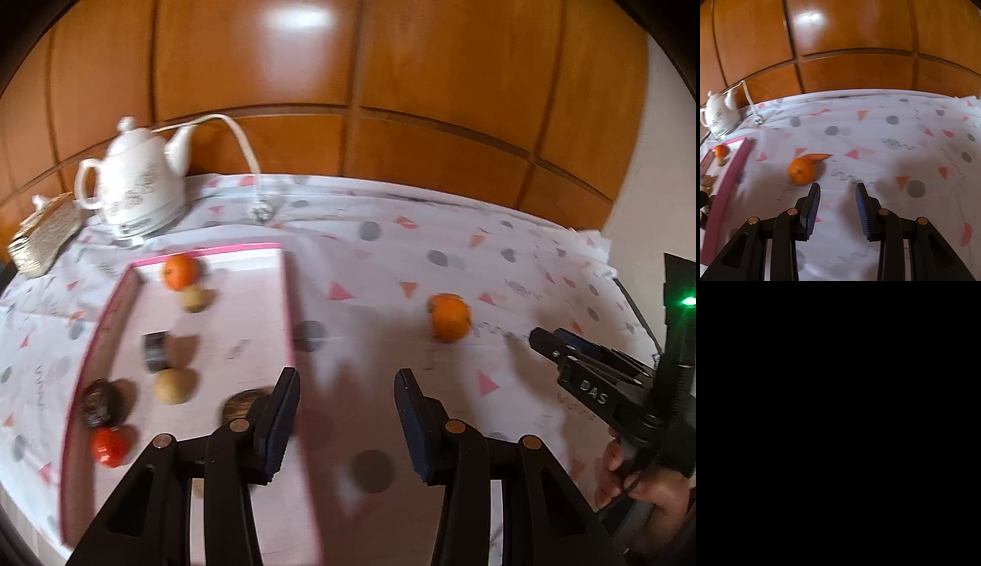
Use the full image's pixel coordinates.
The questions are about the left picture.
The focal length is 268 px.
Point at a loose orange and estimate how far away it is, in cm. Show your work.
Location: (450, 318)
Edge pixels: (445, 292), (456, 342)
Span in the image = √((456 - 445)² + (342 - 292)²) = 51 px
Actual span ≈ 4.7 cm
Distance from the camera = focal length · actual span / span in the image = 268 · 4.7 / 51 = 24.7 cm
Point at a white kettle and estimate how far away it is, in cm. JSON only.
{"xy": [137, 191], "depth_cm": 26.5}
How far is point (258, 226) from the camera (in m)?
0.306
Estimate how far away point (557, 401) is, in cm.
19.6
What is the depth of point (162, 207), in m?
0.314
